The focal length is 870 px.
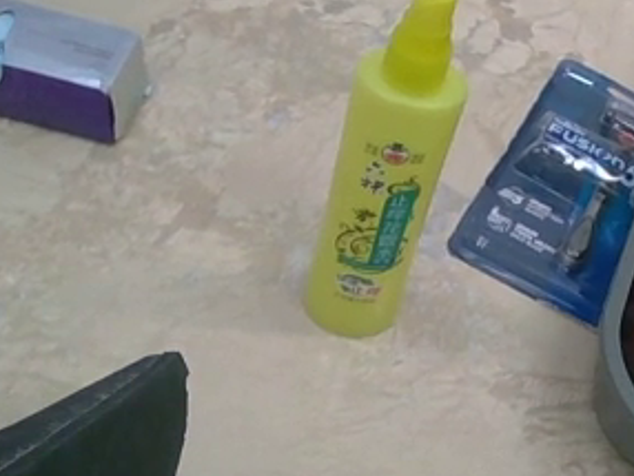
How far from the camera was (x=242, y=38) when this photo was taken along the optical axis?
1.838 feet

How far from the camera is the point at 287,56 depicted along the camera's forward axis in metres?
0.556

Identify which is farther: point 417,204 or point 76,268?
point 76,268

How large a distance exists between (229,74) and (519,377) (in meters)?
0.253

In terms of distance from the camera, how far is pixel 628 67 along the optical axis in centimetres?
59.2

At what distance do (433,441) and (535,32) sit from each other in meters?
0.322

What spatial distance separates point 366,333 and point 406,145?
0.465 feet

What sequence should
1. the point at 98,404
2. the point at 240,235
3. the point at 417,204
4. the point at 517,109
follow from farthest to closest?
the point at 517,109
the point at 240,235
the point at 417,204
the point at 98,404

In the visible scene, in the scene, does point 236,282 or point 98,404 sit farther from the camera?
point 236,282

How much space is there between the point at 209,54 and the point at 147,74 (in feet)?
0.133

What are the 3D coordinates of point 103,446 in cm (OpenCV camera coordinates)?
(-2.8, 2.8, 12.2)

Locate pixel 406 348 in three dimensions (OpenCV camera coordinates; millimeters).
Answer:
(47, 57, 446)

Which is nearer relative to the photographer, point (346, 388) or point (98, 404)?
point (98, 404)

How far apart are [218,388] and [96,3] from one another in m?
0.271

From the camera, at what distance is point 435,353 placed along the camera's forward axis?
0.445 m

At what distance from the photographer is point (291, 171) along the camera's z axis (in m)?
0.504

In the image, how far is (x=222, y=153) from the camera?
1.660ft

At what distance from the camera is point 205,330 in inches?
17.38

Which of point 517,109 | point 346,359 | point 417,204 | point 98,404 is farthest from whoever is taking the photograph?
point 517,109

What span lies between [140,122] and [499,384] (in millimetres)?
248

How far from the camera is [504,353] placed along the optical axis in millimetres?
449

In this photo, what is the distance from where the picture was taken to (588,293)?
18.61 inches

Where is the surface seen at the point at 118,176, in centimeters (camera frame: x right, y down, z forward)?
(-10.4, -3.3, 48.9)
